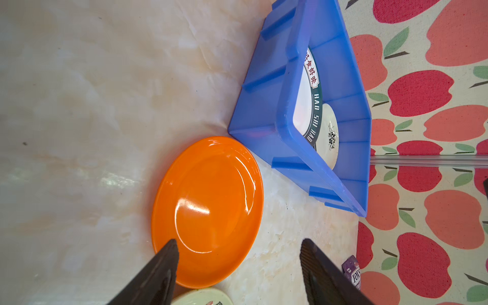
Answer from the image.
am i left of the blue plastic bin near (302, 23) Yes.
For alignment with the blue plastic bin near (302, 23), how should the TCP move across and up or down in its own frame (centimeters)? The gripper should go 6.6 cm to the right and 11.6 cm up.
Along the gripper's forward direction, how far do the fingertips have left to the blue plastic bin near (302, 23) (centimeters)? Approximately 14.6 cm.
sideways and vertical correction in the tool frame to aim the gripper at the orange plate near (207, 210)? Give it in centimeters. To line the gripper up with the orange plate near (207, 210) in its own frame, it should move 3.6 cm to the left and 6.0 cm down.
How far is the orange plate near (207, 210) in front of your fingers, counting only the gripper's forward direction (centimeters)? About 8.6 cm.
